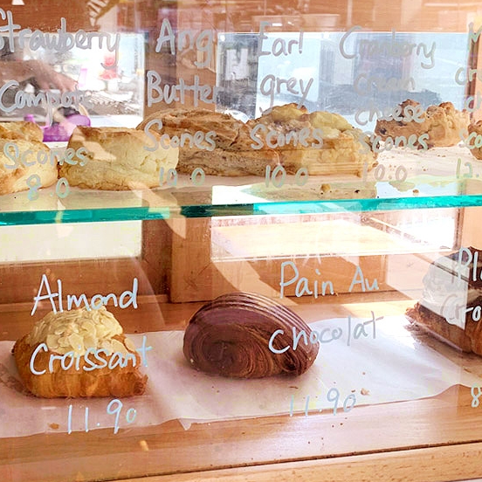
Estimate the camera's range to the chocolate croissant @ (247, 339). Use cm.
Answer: Estimated at 94.6 cm.
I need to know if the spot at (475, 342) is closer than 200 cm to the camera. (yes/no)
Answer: Yes.
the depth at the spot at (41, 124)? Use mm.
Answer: Estimated at 853 mm.
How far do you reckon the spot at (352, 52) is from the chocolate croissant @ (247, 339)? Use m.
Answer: Straight line: 0.236 m.
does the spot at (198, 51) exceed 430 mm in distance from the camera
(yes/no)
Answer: Yes.
